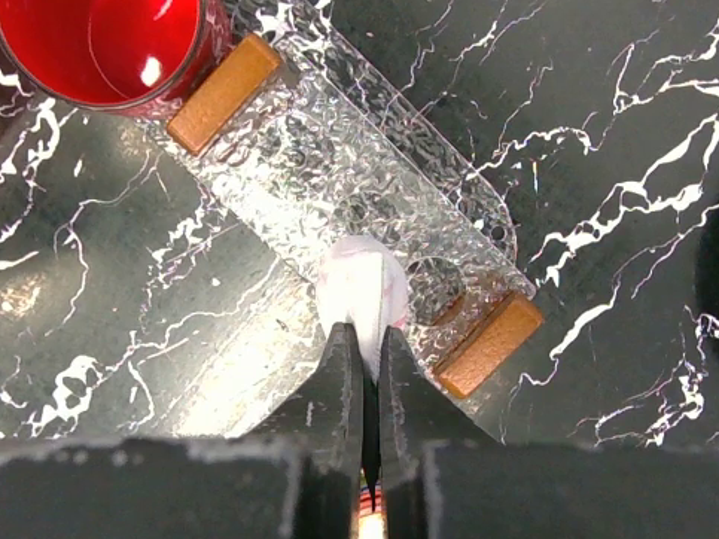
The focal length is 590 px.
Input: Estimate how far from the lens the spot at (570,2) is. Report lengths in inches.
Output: around 13.0 inches
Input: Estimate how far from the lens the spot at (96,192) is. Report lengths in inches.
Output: around 13.6 inches
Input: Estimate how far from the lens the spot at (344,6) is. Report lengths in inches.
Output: around 13.0 inches
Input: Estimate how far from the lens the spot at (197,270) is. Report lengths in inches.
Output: around 13.9 inches
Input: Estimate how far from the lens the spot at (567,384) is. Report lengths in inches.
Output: around 14.6 inches
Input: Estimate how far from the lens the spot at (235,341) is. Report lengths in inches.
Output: around 14.3 inches
